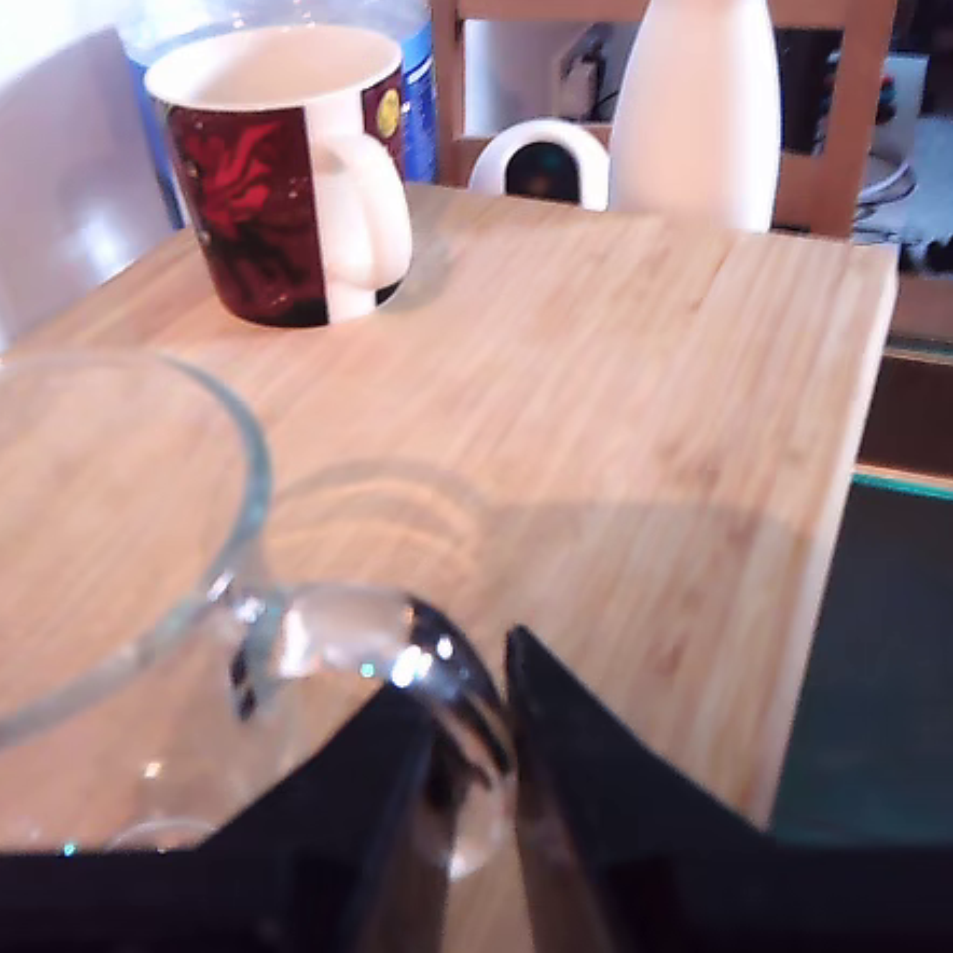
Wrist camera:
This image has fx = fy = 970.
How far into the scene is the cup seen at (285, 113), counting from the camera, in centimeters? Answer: 27.6 cm.
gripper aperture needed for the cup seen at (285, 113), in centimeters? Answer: 6.9 cm.
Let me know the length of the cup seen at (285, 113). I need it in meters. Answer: 0.103 m.
